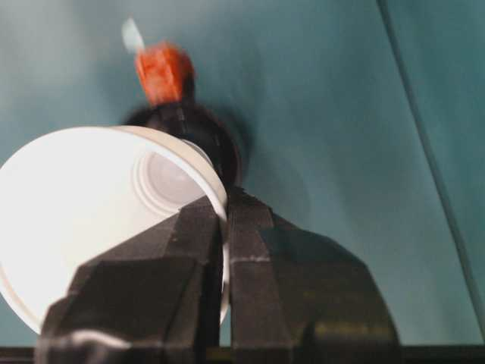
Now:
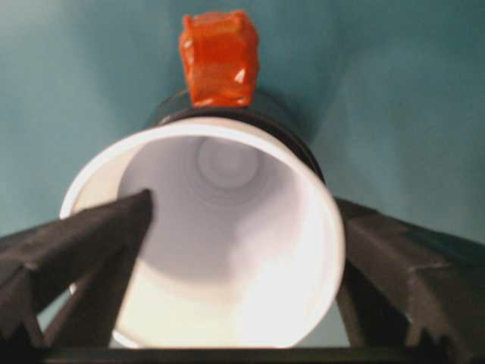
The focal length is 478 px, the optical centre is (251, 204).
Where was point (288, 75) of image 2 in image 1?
[236, 107]
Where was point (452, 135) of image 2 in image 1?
[354, 139]
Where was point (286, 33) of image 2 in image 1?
[232, 79]
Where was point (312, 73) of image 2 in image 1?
[252, 104]
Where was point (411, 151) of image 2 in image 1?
[327, 153]
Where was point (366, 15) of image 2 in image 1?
[283, 64]
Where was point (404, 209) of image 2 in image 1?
[329, 197]
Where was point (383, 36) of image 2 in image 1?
[296, 76]
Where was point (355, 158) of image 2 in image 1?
[289, 161]
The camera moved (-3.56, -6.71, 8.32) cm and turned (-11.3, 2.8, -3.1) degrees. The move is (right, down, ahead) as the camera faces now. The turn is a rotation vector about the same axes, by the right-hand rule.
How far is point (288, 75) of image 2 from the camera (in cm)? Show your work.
In image 1: (236, 107)
Lens distortion: small
Corrected for the turn = (236, 107) rotated by (11.3, -2.8, 3.1) degrees = (219, 2)
Parallax in y = 2 - 75 = -73 px
Pixels from centre = 2 - 204 = -202 px
Depth = (focal length * move down - pixels from centre * move ahead) / parallax = (478 * (-6.71) - (-202) * 8.32) / (-73) = (-3207.38 - (-1680.64)) / (-73) = -1526.74 / (-73) = 20.9 cm
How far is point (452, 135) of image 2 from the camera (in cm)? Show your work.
In image 1: (354, 139)
Lens distortion: small
Corrected for the turn = (354, 139) rotated by (11.3, -2.8, 3.1) degrees = (340, 46)
Parallax in x = 340 - 452 = -112 px
Pixels from centre = 340 - 251 = 89 px
Depth = (focal length * move right - pixels from centre * move ahead) / parallax = (478 * (-3.56) - 89 * 8.32) / (-112) = (-1701.68 - 740.48) / (-112) = -2442.16 / (-112) = 21.8 cm
